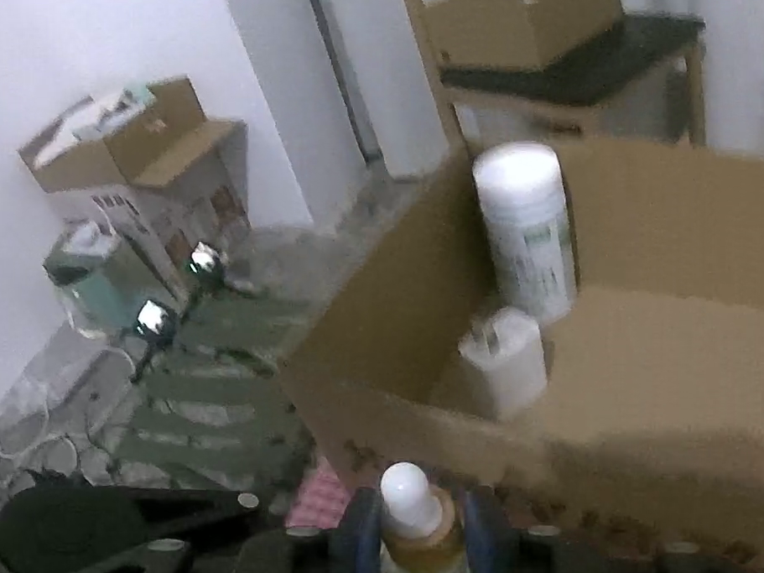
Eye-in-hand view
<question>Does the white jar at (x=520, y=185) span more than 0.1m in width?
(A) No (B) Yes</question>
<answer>(A) No</answer>
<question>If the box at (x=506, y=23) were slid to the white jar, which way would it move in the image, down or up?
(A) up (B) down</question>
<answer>(B) down</answer>
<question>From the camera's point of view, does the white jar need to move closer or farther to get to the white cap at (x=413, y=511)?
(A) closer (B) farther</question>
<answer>(A) closer</answer>
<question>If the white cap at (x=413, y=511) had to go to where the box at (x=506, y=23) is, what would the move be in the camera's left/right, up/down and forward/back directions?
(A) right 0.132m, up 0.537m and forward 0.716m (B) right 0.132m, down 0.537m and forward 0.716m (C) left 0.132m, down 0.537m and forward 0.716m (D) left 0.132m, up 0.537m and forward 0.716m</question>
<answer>(A) right 0.132m, up 0.537m and forward 0.716m</answer>
